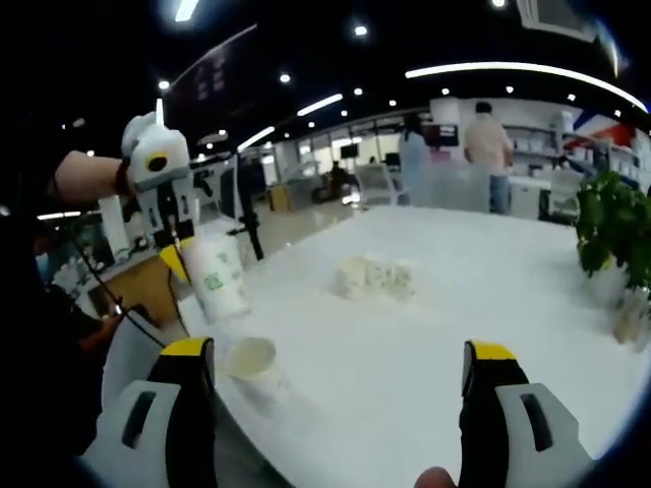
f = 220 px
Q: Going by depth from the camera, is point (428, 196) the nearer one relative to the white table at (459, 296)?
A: No
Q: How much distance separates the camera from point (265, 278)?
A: That's 63.4cm.
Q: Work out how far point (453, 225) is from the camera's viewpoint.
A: 82.1cm or so.
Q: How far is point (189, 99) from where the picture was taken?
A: About 54.8cm from the camera.
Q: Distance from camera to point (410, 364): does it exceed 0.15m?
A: Yes
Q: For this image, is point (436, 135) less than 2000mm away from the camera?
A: No
